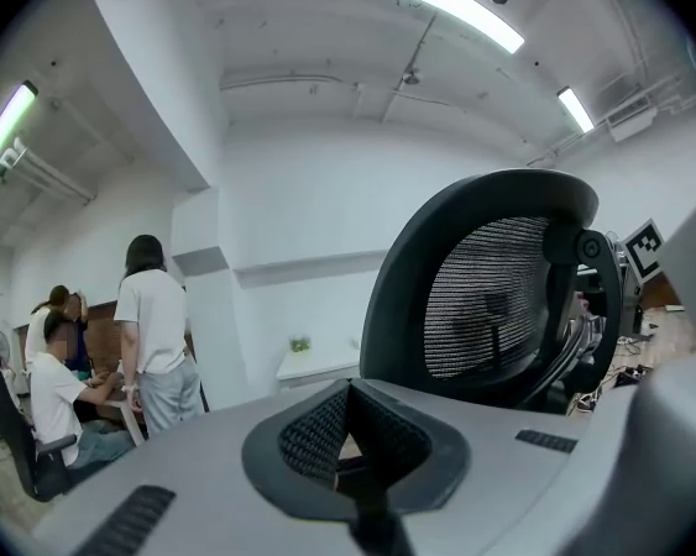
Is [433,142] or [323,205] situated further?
[433,142]

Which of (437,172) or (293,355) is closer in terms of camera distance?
(293,355)

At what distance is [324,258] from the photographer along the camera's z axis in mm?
1564

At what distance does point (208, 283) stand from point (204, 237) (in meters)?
0.365

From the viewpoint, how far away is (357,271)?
1.709m

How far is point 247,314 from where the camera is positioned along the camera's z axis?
1457 mm

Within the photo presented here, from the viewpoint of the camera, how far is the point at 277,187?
5.016 ft

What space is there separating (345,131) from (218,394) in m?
2.814

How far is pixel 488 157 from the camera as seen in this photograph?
2236 millimetres

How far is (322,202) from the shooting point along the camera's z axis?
5.205ft

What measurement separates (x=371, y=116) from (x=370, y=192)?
111.8 cm

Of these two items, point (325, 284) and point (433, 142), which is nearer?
point (325, 284)

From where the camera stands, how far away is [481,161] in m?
2.167

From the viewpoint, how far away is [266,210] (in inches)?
58.33

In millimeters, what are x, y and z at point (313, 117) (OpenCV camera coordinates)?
(-385, -1806, 1716)

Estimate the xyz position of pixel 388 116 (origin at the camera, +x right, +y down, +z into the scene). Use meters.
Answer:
(0.497, -1.983, 1.856)

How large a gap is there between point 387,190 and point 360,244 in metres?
0.650
